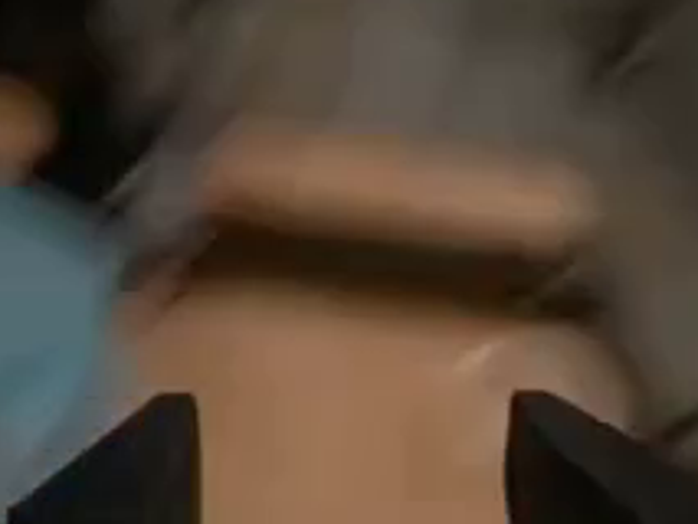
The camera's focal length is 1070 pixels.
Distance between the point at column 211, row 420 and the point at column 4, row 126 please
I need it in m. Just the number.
0.308
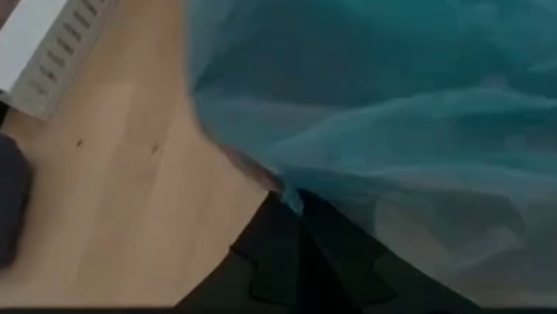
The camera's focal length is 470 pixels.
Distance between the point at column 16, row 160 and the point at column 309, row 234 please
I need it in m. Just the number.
0.353
